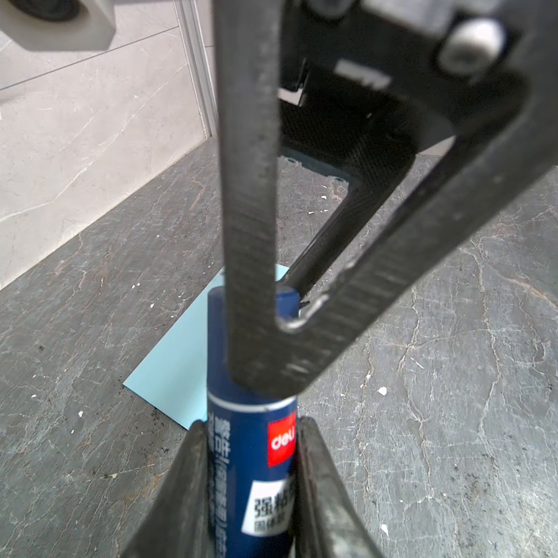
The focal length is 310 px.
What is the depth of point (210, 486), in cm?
7.2
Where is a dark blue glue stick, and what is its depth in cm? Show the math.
Location: (250, 464)
Edge pixels: (205, 422), (296, 423)
Apparent size = √((296 - 205)² + (423 - 422)²) = 91 px
Physical size ≈ 2.2 cm
Depth = focal length × physical size / apparent size = 310 × 2.2 / 91 = 7.5 cm
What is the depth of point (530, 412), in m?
0.259
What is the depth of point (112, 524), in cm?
24.9
